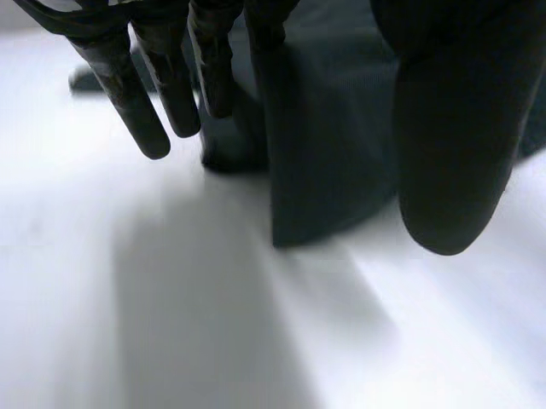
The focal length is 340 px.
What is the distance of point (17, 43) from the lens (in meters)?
0.56
